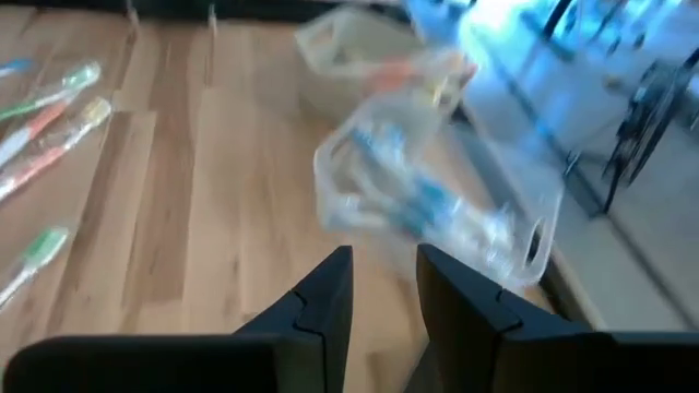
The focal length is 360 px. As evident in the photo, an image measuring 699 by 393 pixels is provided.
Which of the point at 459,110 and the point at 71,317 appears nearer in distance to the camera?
the point at 71,317

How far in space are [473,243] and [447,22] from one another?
9.511ft

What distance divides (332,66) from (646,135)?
1.59 m

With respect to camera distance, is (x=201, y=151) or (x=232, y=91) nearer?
(x=201, y=151)

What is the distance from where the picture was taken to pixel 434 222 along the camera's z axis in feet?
1.04

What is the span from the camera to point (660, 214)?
1744mm

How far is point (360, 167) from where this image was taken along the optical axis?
365 mm

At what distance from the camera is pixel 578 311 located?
1.024 feet

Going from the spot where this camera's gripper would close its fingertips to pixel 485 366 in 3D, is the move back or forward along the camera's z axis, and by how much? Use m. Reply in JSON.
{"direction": "back", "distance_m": 0.046}

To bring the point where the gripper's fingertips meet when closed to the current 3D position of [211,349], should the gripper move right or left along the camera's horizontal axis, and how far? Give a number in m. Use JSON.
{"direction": "left", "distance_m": 0.025}

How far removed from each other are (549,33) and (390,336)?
11.116 feet

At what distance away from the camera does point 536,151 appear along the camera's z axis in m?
1.90

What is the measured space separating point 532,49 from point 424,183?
9.617 ft

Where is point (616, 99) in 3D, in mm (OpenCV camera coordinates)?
(1779, -664, 2410)

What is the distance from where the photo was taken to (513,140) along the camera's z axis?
1922 mm

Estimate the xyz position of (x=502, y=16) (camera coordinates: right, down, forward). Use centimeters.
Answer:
(126.6, -156.1, 305.8)

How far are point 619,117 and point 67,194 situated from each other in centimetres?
280.3

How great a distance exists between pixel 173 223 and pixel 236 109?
6.70 inches

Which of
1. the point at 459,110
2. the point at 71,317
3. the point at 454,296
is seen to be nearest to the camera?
the point at 454,296

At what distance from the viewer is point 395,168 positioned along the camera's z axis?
13.44 inches

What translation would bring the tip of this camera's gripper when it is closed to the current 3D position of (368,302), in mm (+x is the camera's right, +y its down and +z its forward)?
(-1, 72, 192)

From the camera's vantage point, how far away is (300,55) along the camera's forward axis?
15.57 inches

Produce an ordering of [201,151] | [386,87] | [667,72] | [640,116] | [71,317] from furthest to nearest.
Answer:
[667,72] > [640,116] > [386,87] > [201,151] > [71,317]

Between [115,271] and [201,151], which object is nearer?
[115,271]

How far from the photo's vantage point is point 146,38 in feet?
1.58

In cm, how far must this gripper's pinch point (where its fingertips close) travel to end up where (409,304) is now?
21.4

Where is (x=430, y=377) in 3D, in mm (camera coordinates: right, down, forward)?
(55, 135, 264)
